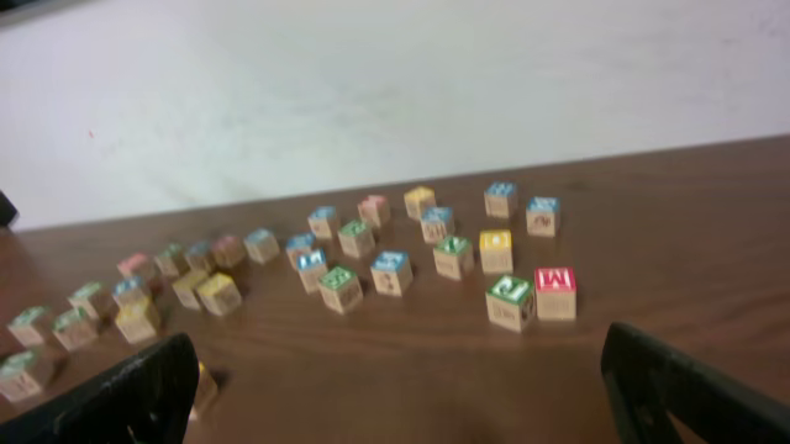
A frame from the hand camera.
If air were blown at the small wooden cube seen at (556, 281) from the photo's middle outward, which way would the small wooden cube seen at (556, 281) be pushed, right or left?
1) left 2) right
2
From which side should air be blown at the small wooden cube seen at (556, 281) to move it away from the photo's middle, right or left?
1) right 2) left
2
